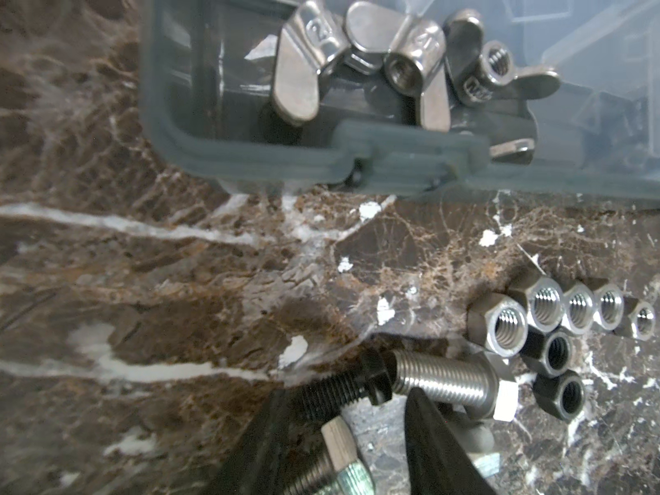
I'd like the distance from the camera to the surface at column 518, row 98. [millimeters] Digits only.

120

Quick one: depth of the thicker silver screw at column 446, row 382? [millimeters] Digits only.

103

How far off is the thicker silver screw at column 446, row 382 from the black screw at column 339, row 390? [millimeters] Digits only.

42

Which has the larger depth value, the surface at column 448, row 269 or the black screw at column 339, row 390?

surface at column 448, row 269

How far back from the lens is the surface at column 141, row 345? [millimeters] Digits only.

91

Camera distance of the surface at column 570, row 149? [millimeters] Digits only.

113

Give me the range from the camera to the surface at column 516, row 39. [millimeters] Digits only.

108

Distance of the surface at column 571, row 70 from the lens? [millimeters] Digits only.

111

